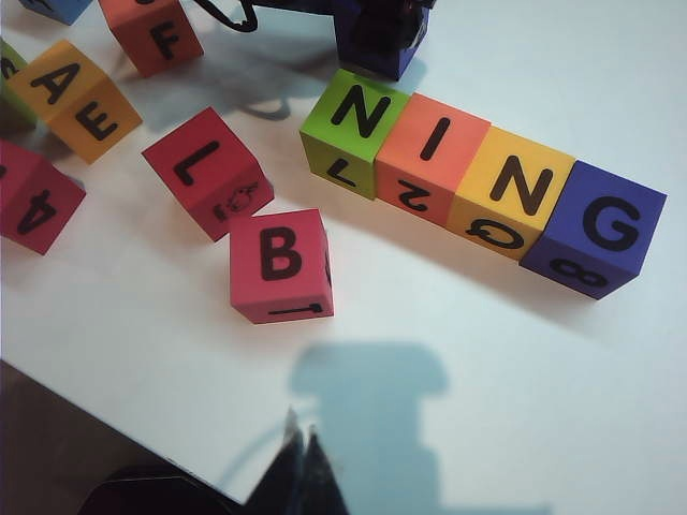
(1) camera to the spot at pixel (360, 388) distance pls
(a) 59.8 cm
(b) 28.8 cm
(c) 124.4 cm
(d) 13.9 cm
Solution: b
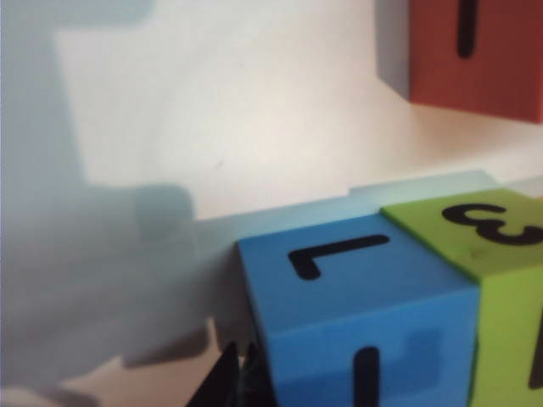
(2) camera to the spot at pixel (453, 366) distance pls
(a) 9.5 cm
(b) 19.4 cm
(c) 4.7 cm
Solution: a
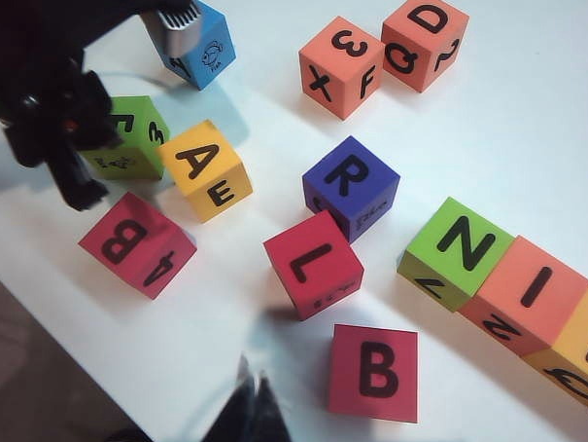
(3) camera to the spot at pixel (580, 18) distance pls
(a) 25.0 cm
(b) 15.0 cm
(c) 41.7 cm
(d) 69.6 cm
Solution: c
